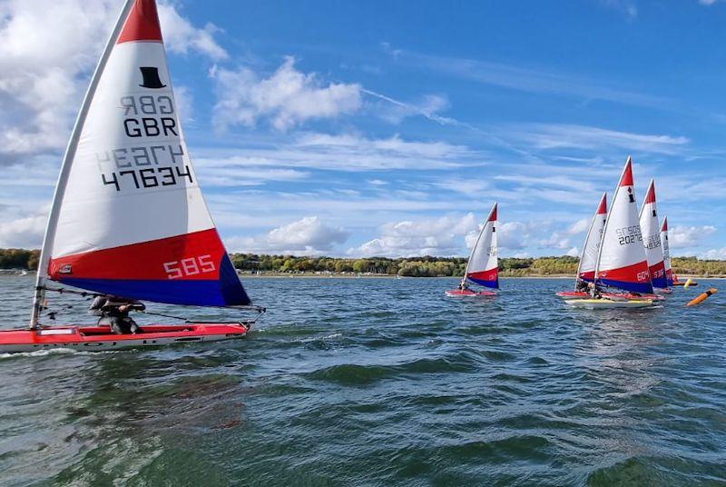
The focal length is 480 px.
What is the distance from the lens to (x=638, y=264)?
3350 cm

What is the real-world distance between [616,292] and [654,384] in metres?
43.0

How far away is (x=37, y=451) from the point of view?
777 cm

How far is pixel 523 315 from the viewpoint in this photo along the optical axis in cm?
3108

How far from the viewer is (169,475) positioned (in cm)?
698

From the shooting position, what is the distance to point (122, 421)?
930 cm

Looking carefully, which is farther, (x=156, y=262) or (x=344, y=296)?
(x=344, y=296)

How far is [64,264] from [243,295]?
5.26 meters

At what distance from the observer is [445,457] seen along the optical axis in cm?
761

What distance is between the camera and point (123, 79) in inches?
546

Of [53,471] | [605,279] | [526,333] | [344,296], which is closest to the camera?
[53,471]

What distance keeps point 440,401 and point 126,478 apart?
6440 millimetres

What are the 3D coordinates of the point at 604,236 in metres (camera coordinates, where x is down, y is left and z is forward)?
(-0.47, -16.68, 32.81)

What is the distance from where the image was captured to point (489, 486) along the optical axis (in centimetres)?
671

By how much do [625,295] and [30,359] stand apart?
1403 inches

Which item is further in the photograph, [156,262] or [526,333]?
[526,333]

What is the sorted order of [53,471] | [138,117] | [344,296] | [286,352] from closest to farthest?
1. [53,471]
2. [138,117]
3. [286,352]
4. [344,296]

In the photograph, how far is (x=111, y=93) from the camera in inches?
540

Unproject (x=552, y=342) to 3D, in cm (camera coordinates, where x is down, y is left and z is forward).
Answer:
(407, -774, 1947)

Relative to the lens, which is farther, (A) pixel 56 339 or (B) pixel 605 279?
(B) pixel 605 279

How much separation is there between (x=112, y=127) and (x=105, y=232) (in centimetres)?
302

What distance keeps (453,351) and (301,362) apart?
5.55 meters

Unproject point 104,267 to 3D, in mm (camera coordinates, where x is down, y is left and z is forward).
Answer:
(709, 7613, 14031)
